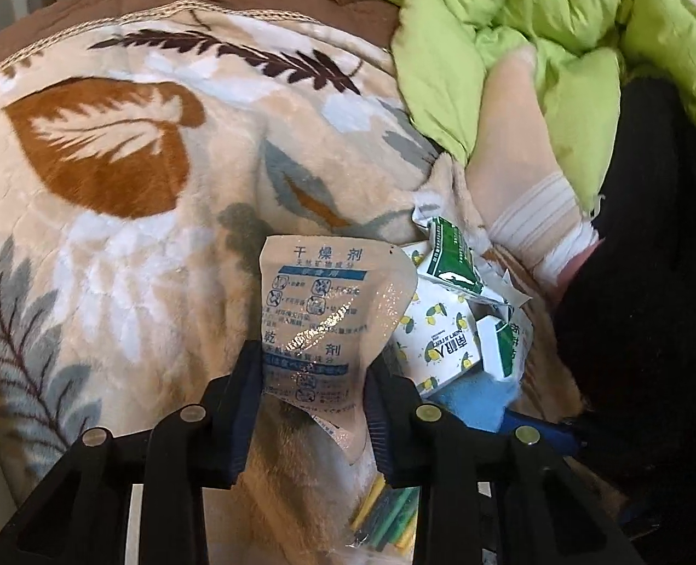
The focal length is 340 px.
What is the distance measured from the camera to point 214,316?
135 mm

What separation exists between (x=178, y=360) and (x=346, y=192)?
132 mm

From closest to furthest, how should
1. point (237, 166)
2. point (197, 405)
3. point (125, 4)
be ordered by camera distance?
point (197, 405), point (237, 166), point (125, 4)

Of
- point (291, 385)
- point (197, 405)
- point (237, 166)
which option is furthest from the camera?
point (237, 166)

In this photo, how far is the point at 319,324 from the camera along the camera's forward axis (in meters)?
0.108

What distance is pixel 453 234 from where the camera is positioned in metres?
0.181

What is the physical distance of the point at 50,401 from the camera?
9.6 centimetres

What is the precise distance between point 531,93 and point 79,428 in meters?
0.392

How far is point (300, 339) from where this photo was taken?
11.0 cm

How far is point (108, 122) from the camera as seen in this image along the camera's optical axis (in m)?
0.141

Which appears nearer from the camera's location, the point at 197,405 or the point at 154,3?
the point at 197,405

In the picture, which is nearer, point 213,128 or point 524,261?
point 213,128

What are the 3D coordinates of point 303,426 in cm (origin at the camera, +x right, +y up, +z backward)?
(-1.8, -6.3, -13.7)

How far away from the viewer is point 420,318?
15.9 cm

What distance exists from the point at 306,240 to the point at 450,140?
0.675 feet

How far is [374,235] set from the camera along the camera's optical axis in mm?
187

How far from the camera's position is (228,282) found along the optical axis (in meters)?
0.139

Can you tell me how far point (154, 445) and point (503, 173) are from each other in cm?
27.2

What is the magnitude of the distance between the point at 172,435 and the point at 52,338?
0.323ft

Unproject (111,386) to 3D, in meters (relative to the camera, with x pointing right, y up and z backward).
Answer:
(-0.098, -0.046, -0.112)

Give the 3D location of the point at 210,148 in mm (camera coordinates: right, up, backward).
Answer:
(-71, 70, -156)

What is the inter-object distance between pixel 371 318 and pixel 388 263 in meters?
0.018

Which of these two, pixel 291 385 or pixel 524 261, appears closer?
pixel 291 385
